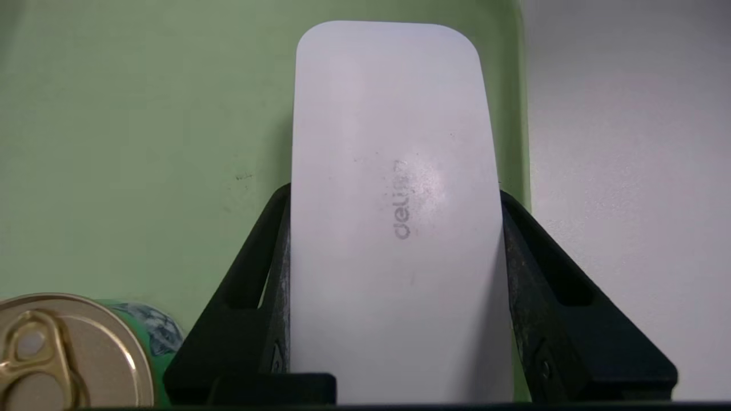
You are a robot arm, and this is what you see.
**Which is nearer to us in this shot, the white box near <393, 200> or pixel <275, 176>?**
white box near <393, 200>

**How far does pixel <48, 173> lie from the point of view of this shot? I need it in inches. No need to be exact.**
6

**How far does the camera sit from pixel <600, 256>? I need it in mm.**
150

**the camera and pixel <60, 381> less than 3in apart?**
No.

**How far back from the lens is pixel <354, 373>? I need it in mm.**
101

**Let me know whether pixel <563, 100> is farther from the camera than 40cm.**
No.

